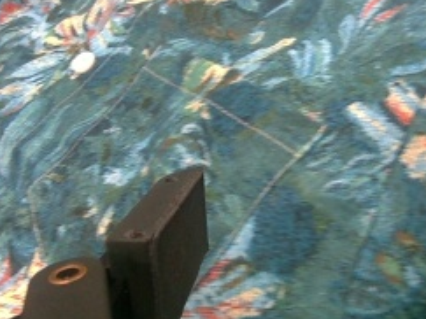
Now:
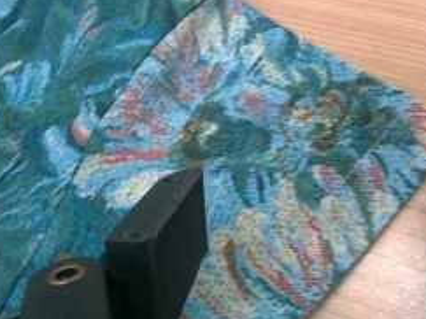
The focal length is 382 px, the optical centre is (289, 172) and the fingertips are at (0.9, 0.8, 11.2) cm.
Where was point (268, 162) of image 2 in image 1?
out of view
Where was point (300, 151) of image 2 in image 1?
out of view
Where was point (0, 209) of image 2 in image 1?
[323, 177]
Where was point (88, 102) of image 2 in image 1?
[398, 82]
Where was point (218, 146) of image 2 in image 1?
out of view
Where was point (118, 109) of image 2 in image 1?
out of view
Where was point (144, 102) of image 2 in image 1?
out of view
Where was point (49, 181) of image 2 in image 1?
[370, 156]
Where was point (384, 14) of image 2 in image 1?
out of view
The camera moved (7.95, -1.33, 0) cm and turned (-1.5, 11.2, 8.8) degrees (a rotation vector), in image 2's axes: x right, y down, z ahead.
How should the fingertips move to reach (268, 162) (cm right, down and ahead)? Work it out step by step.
Same point in image 1: out of view, so can't triangulate
Depth by eye ≈ 12.5 cm
Right of the camera = (x − centre x) × depth ÷ focal length = (268 − 289) × 12.5 ÷ 382 = -0.7 cm
Down from the camera = (y − centre y) × depth ÷ focal length = (162 − 172) × 12.5 ÷ 382 = -0.3 cm
From the fingertips = (right, down, depth) − fingertips = (-0.7, -0.3, 12.5) − (0.9, 0.8, 11.2) = (-1.6, -1.1, 1.3) cm
Is that point where the fingertips would close? no
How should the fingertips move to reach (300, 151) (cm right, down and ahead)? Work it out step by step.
Same point in image 1: out of view, so can't triangulate
Depth by eye ≈ 12.5 cm
Right of the camera = (x − centre x) × depth ÷ focal length = (300 − 289) × 12.5 ÷ 382 = 0.4 cm
Down from the camera = (y − centre y) × depth ÷ focal length = (151 − 172) × 12.5 ÷ 382 = -0.7 cm
From the fingertips = (right, down, depth) − fingertips = (0.4, -0.7, 12.5) − (0.9, 0.8, 11.2) = (-0.5, -1.5, 1.3) cm
Is that point where the fingertips would close? no
